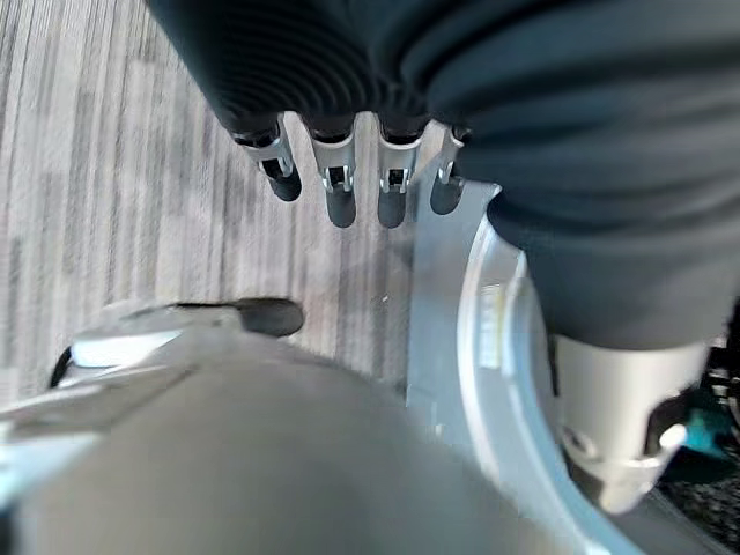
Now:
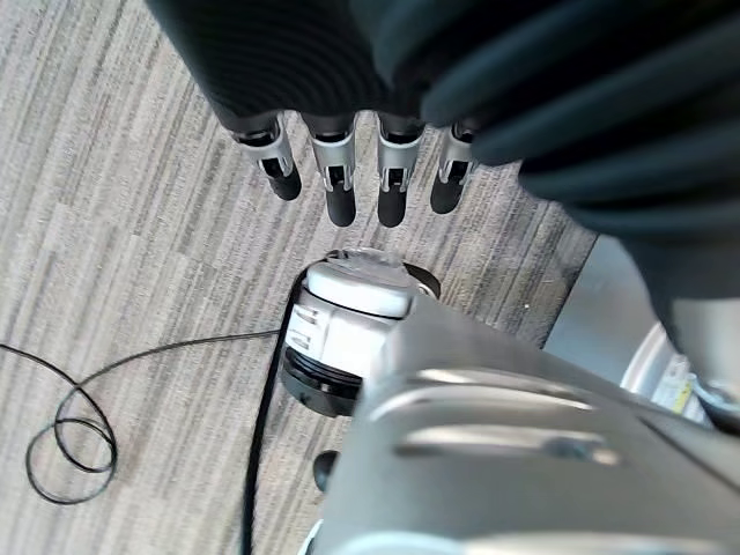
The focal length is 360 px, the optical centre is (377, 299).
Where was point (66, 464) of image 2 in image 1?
out of view
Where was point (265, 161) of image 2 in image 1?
on the gripper
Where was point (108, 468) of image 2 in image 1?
out of view
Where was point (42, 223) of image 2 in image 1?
out of view
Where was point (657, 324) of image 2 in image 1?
[465, 280]
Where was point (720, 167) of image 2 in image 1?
on the gripper
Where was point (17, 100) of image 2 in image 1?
out of view
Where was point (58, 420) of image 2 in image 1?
out of view
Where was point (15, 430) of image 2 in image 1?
out of view
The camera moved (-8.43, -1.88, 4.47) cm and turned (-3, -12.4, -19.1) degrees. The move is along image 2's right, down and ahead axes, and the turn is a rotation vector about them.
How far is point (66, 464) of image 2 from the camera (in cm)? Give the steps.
In image 1: out of view, so can't triangulate
Estimated depth ≈ 62.2 cm
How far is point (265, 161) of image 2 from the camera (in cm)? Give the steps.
In image 1: it moves with the camera, so can't triangulate
Estimated depth ≈ 14.2 cm
